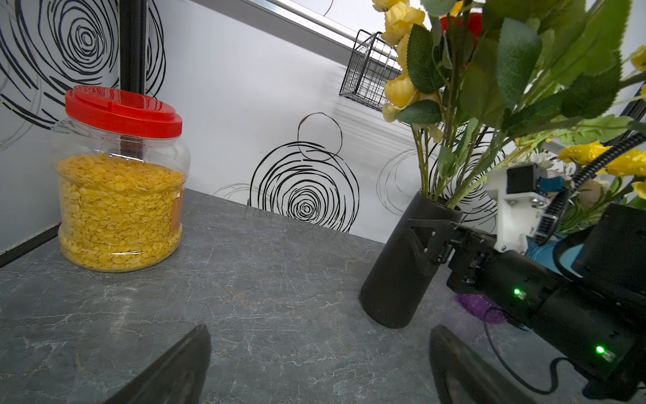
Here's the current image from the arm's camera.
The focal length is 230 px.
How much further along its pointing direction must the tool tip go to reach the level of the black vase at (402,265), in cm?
20.9
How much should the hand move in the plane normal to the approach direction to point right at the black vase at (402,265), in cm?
right: 12.6 and down: 14.8
